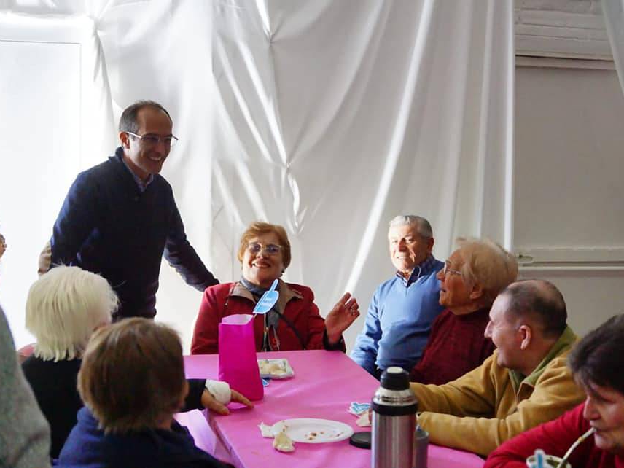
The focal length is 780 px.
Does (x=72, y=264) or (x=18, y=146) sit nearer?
(x=72, y=264)

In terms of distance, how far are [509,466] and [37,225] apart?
275cm

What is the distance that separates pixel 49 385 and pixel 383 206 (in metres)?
2.39

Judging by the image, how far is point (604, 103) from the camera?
464 cm

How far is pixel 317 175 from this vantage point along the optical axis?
13.1 ft

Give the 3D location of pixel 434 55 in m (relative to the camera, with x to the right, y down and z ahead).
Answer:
(0.64, -0.93, 4.09)

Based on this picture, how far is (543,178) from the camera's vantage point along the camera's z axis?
4.58 metres

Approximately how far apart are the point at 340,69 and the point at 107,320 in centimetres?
228

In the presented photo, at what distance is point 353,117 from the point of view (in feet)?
13.2

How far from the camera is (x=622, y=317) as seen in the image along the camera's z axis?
1.55 meters

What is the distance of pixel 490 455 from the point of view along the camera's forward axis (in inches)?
68.8

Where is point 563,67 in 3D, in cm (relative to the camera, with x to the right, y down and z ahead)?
(145, -96, 455)

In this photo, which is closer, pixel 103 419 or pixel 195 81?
pixel 103 419

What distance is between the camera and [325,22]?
3.96 meters

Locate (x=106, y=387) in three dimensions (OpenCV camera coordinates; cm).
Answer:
(-40, 30, 151)

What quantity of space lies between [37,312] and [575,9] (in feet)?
12.1

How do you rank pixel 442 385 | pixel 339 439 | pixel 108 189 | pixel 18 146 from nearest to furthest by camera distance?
pixel 339 439, pixel 442 385, pixel 108 189, pixel 18 146

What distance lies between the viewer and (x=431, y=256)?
352 centimetres

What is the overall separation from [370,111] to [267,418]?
229 centimetres

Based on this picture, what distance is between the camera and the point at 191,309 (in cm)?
380

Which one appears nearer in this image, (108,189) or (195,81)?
(108,189)

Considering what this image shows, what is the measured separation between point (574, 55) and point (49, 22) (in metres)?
2.88

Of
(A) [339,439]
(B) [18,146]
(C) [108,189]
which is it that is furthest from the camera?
(B) [18,146]
